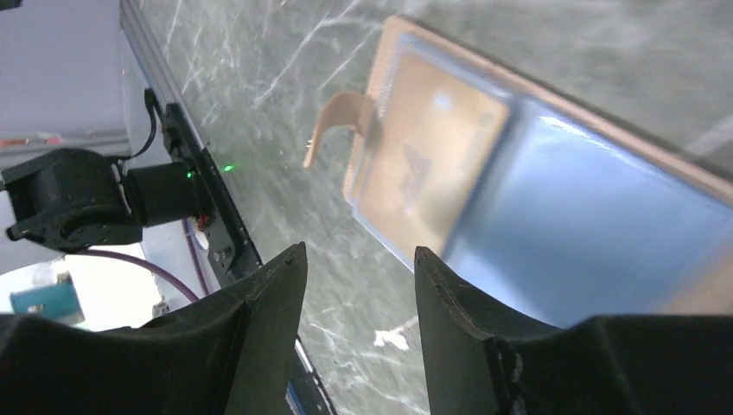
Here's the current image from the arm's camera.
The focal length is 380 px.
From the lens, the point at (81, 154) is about 0.328 meters away.
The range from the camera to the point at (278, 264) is 0.118 meters.
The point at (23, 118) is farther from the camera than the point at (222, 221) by 0.175 meters.
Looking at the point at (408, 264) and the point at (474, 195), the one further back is the point at (408, 264).
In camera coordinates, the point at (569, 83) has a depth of 0.125 meters.
